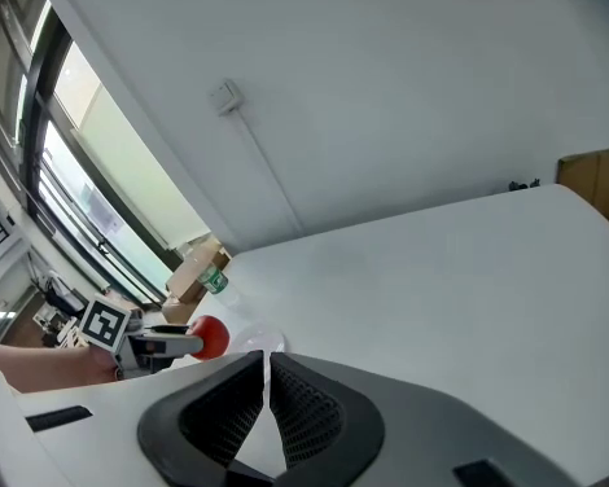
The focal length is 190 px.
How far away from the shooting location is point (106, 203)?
3.389 ft

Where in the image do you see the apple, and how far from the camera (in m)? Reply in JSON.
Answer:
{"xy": [211, 334], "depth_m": 0.267}

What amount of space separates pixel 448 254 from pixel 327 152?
0.408m

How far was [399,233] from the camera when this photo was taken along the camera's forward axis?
0.450 m

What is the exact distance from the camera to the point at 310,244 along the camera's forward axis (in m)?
0.569

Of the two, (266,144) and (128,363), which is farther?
(266,144)

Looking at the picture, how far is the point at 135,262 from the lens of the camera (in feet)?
4.743

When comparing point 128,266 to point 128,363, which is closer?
point 128,363

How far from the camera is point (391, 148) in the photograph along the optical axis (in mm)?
521

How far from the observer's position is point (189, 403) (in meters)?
0.051

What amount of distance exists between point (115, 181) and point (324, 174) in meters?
1.408

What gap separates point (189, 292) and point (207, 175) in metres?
0.439

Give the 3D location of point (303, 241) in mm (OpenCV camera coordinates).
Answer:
(-1, -6, 597)

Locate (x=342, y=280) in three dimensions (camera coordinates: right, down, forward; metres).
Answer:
(0.082, 0.077, 0.414)

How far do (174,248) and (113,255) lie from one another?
0.905 meters

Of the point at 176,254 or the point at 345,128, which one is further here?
the point at 176,254

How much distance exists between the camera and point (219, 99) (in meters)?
0.475

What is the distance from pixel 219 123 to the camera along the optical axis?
52.5 centimetres

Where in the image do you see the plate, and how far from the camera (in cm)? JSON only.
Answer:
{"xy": [261, 341], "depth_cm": 36.5}
